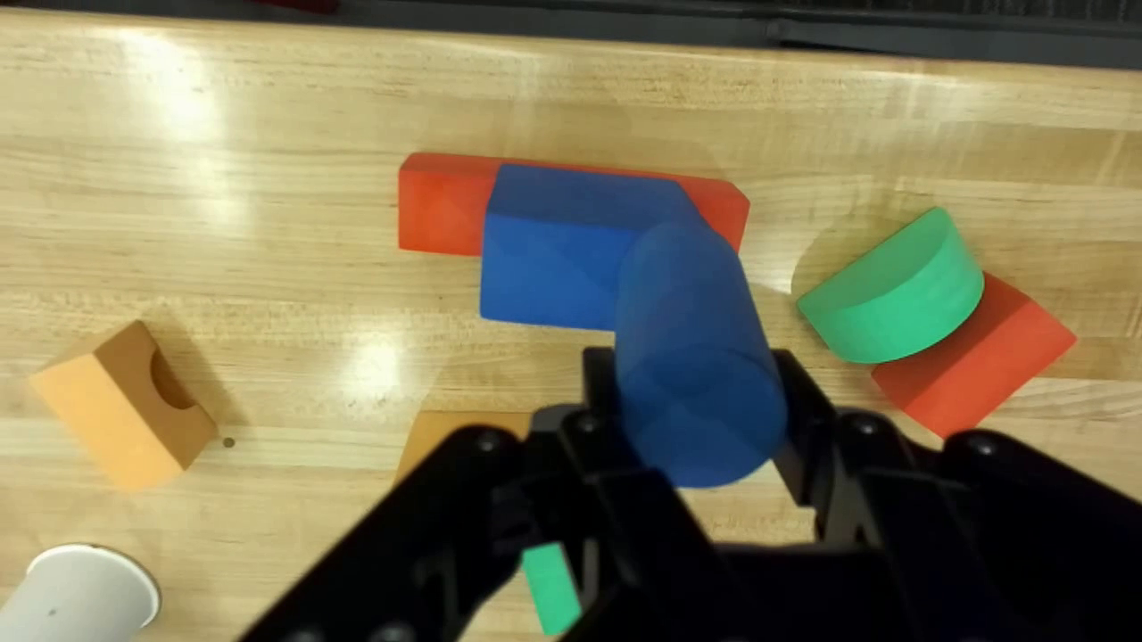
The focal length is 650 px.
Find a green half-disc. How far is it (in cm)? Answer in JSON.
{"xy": [896, 300], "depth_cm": 29.3}
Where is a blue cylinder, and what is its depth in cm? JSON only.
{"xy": [693, 349], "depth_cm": 13.7}
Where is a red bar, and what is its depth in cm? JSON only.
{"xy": [443, 208], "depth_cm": 27.0}
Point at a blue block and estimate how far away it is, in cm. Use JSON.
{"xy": [554, 264], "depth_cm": 20.9}
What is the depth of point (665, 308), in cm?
15.4
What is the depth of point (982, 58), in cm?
122.4
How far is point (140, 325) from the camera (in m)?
0.340
